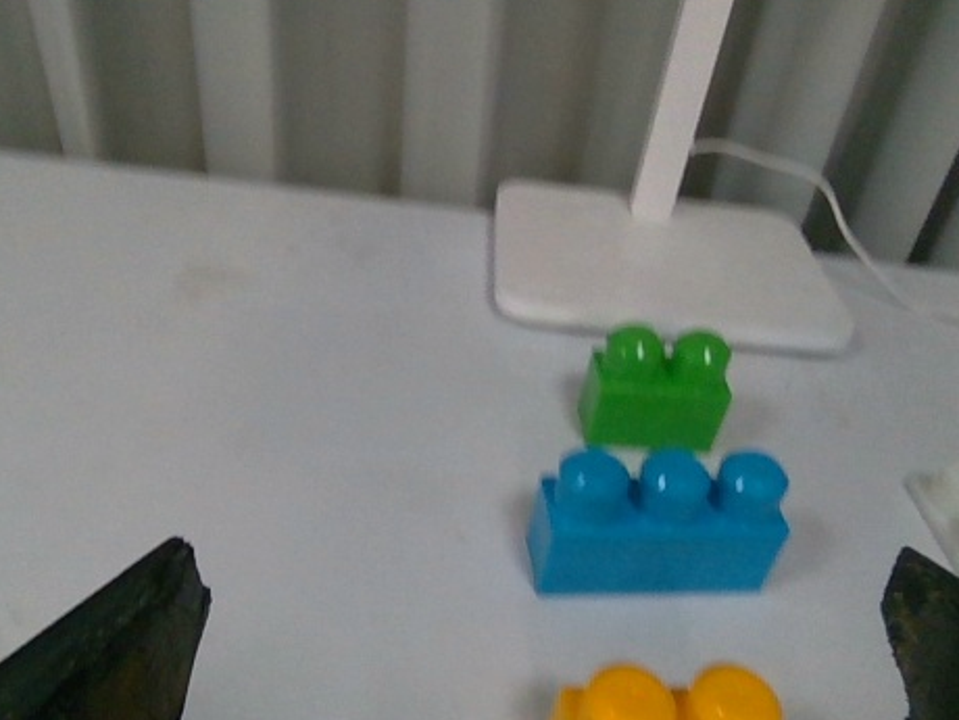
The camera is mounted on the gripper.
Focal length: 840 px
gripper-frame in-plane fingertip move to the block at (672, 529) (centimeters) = 7 to the right, 13 down
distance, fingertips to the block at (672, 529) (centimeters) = 23
